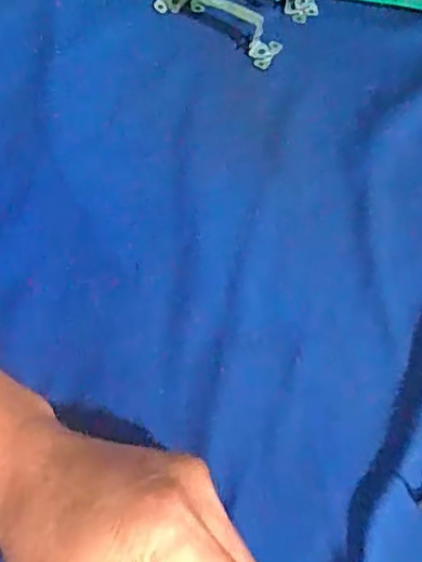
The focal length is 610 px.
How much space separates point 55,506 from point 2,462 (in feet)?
0.115

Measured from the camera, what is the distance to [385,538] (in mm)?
330

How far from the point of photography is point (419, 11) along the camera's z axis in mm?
478

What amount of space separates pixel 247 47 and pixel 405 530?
32.7 cm

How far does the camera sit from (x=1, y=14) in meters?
0.470

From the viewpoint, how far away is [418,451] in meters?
0.345

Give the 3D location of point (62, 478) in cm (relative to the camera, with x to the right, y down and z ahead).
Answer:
(-6.2, 7.8, 26.8)

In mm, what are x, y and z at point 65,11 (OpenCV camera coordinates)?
(-121, -224, 468)

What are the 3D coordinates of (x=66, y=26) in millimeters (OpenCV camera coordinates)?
(-120, -212, 470)

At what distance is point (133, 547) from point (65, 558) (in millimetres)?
28

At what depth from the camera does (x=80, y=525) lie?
10.01 inches

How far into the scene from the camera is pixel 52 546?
255mm

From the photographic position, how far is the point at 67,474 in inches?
10.58

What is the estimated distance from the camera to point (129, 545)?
248mm

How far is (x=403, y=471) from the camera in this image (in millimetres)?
339

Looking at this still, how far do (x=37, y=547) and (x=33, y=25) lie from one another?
1.274ft
